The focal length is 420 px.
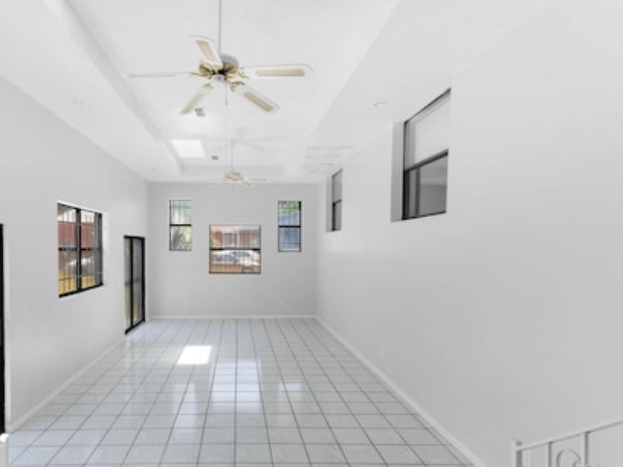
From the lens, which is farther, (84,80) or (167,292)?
(167,292)

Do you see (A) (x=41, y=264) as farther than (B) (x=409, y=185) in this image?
No

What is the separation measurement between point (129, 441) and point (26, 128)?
9.65 feet

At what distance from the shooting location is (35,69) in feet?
9.94

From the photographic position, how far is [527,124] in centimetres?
280

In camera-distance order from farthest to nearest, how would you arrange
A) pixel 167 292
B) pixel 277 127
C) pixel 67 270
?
pixel 167 292
pixel 277 127
pixel 67 270

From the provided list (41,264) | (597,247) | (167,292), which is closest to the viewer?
(597,247)

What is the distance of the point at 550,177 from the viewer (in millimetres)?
2604

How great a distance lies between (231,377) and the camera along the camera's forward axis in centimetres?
504

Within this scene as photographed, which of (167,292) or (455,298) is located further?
(167,292)

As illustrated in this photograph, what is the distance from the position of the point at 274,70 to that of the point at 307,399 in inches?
131

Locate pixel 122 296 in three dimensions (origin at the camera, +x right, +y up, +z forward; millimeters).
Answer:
(-3252, -1087, 6674)

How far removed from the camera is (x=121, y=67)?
3544mm

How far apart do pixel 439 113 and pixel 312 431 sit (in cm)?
313

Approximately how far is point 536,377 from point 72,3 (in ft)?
12.2

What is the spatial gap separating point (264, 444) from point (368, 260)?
3.02 meters

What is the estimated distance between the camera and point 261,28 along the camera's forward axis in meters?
3.17

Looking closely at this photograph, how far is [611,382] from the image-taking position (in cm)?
221

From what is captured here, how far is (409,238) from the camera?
445cm

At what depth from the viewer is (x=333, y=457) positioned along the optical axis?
323cm

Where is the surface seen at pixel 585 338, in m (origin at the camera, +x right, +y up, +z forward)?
(1.35, -0.54, 2.35)

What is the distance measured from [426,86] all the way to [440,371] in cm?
244

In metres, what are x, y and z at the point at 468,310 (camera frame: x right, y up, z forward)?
(1.14, -0.60, 3.38)
